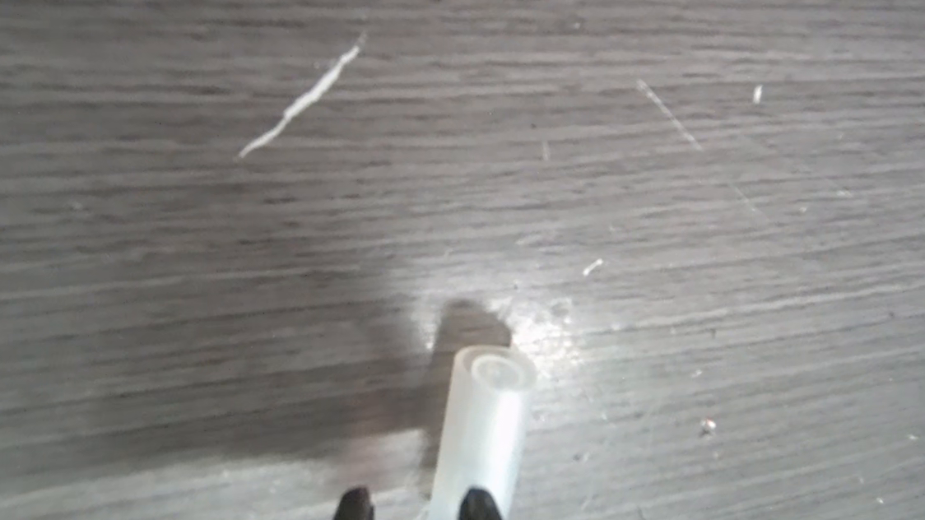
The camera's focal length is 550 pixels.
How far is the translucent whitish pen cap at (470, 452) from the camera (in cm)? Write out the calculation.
True size ≈ 1.5 cm
Endpoints: (439, 446), (520, 462)
Size in pixels = √((520 − 439)² + (462 − 446)²) = 83 px
Distance from the camera = focal length × true size ÷ size in pixels = 550 × 1.5 ÷ 83 = 9.9 cm
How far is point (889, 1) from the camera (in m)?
0.104
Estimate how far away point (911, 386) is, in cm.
14.0
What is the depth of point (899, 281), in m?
0.127
